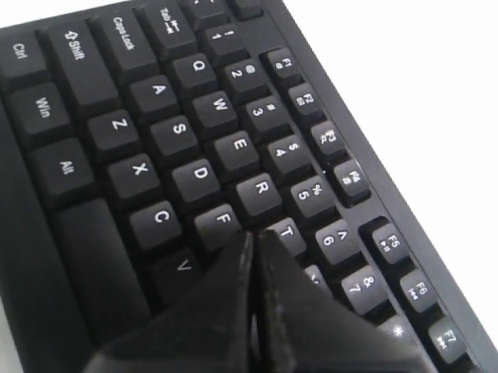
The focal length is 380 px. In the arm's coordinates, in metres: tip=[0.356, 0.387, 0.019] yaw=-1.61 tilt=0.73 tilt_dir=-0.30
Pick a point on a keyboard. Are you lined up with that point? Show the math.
Keyboard: at (168, 126)
Where the gripper would land, going straight down: (244, 280)
Error right in the image ≈ -0.030 m
Error up in the image ≈ 0.054 m
Image right, in the arm's axes = (cos(yaw), sin(yaw)) = (cos(-1.61), sin(-1.61)) = (-0.039, -0.999)
Image up, in the arm's axes = (-sin(yaw), cos(yaw)) = (0.999, -0.039)
Move = error right · image right + error up · image up = -0.030 · (-0.039, -0.999) + 0.054 · (0.999, -0.039) = (0.055, 0.028) m
Goal = tip + move = (0.356, 0.387) + (0.055, 0.028) = (0.411, 0.415) m
Length of the move = √(0.055² + 0.028²) = 0.062 m
Lined up (within 0.02 m)? 0.062 ≥ 0.02, so no
